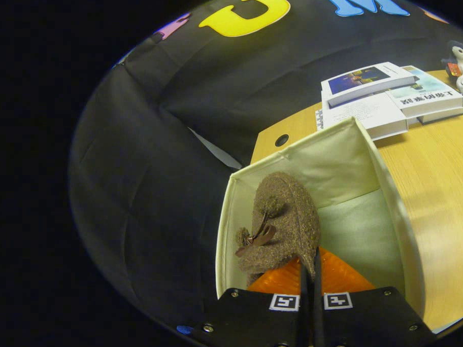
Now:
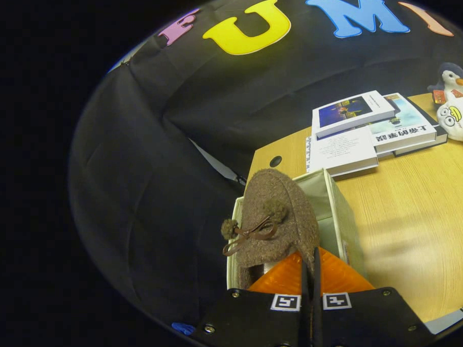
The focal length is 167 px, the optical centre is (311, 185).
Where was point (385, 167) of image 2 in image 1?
[413, 135]
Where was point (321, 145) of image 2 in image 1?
[336, 113]
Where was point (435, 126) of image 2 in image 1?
[460, 93]
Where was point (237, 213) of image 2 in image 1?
[230, 194]
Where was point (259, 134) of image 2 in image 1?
[262, 114]
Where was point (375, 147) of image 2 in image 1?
[402, 110]
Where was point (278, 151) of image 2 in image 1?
[285, 130]
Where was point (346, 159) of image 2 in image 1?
[369, 123]
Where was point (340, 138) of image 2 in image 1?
[357, 104]
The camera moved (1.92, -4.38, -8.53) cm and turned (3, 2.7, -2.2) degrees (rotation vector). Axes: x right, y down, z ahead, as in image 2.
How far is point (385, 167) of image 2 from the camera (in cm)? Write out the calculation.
Match in image 1: (413, 135)
Lens distortion: too large to triangulate
Depth ≈ 38.4 cm
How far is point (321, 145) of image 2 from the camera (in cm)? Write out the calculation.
Match in image 1: (336, 113)
Lens distortion: too large to triangulate
Depth ≈ 43.0 cm
